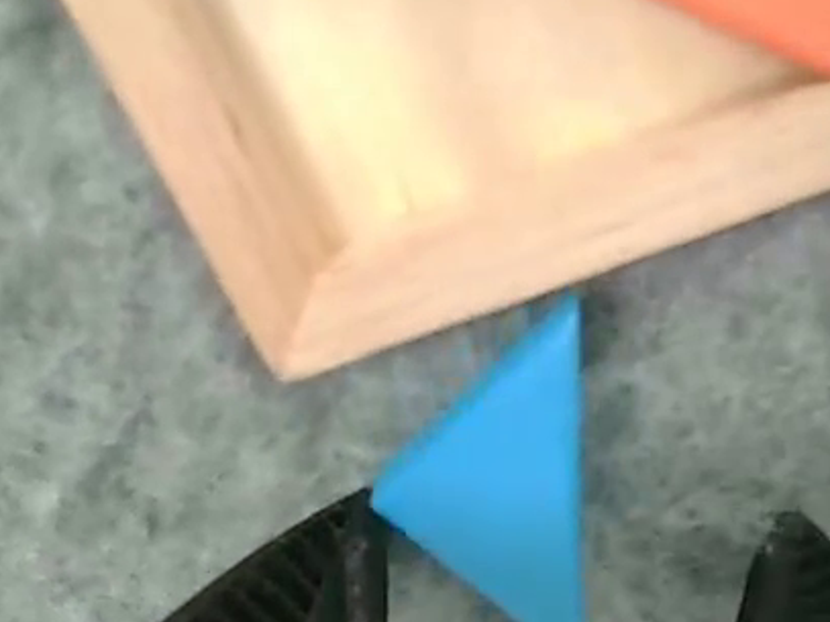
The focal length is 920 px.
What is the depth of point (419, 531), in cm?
11.9
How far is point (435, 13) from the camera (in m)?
0.099
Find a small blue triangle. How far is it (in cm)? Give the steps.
Position in the image: (500, 480)
Endpoints: (378, 478), (579, 477)
Apparent size = sqrt((579 - 378)^2 + (478 - 477)^2) = 201 px
Real size: about 2.6 cm
Depth = focal length * real size / apparent size = 920 * 2.6 / 201 = 11.9 cm
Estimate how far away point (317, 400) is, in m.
0.121
